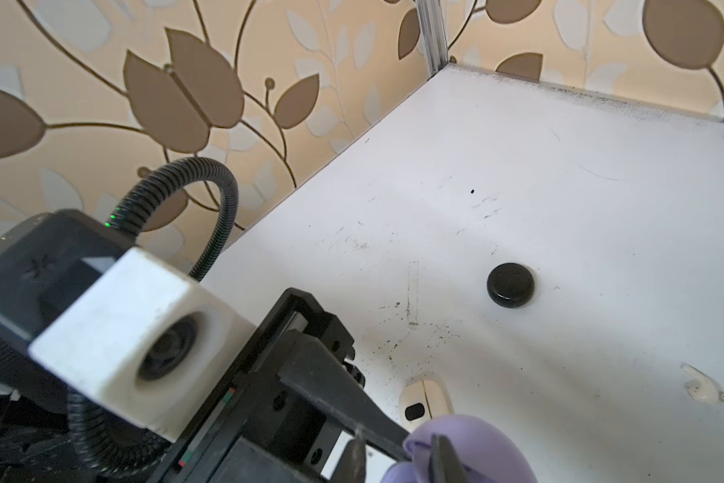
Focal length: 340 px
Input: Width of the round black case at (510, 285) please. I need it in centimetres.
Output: 4.9 centimetres
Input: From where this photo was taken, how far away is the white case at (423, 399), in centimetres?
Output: 31.4 centimetres
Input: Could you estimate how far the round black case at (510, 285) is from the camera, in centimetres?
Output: 35.9 centimetres
